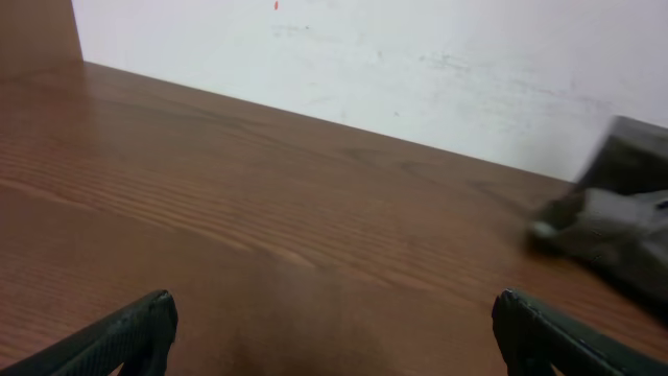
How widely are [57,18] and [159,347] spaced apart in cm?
68.9

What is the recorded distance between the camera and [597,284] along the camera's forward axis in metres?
0.38

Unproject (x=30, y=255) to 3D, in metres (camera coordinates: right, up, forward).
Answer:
(-0.242, -0.053, 0.265)

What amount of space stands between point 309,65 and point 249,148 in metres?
0.18

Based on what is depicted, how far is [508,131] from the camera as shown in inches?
22.20

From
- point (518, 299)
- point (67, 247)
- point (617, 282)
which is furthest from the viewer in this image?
point (617, 282)

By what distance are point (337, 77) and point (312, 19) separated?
95mm

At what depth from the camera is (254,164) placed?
0.44m

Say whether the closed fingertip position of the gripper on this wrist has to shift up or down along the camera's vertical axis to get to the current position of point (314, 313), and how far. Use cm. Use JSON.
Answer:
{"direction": "down", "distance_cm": 6.8}

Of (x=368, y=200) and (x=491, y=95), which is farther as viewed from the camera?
(x=491, y=95)

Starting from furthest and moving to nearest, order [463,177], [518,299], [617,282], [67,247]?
[463,177] → [617,282] → [67,247] → [518,299]

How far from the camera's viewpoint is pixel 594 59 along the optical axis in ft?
1.62

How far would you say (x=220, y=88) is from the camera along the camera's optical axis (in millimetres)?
597

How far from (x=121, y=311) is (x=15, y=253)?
278 mm

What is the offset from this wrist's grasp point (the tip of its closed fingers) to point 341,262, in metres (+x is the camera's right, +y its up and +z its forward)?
(0.006, -0.038, 0.233)

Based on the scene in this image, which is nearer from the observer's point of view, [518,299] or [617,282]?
[518,299]

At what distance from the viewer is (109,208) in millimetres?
324

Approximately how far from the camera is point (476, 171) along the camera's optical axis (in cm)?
55.7

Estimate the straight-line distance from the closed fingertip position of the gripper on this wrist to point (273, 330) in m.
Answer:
0.18

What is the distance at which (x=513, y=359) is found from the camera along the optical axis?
0.281 feet

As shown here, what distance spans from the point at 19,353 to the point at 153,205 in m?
0.16

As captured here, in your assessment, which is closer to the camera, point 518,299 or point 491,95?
point 518,299

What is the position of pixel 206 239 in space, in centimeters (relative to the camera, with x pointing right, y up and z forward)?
(-12.2, -4.7, 31.6)

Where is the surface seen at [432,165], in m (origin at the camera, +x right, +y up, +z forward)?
(0.154, 0.037, 0.542)

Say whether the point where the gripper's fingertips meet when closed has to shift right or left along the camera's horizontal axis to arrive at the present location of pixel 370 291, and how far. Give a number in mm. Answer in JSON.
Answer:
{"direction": "right", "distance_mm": 31}

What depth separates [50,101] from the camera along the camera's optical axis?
0.47 metres

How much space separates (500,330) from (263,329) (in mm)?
202
